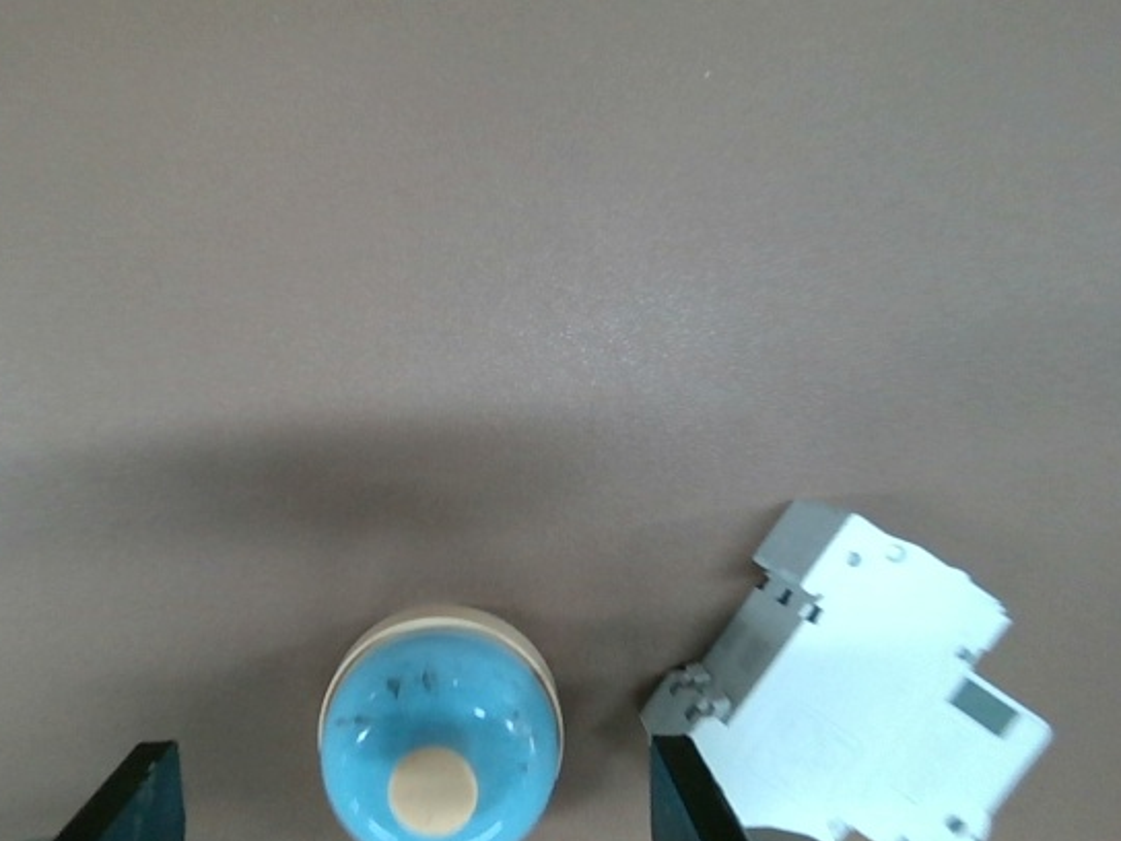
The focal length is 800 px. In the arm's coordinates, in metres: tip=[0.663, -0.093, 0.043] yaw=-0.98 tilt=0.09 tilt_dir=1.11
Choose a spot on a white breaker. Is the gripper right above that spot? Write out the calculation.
White breaker: pixel (854, 710)
Spot straight below the gripper: (421, 729)
Offset right in the image ≈ 0.096 m
Offset up in the image ≈ 0.003 m
Image right, in the arm's axes = (cos(yaw), sin(yaw)) = (cos(-0.98), sin(-0.98)) = (0.557, -0.830)
Image up, in the arm's axes = (-sin(yaw), cos(yaw)) = (0.830, 0.557)
Move = offset right * image right + offset up * image up = 0.096 * (0.557, -0.830) + 0.003 * (0.830, 0.557) = (0.056, -0.078) m
Target = tip + move = (0.663, -0.093) + (0.056, -0.078) = (0.719, -0.171) m
Length of the move = sqrt(0.056^2 + (-0.078)^2) = 0.096 m
Lined up (within 0.02 m)? 0.096 >= 0.02, so no
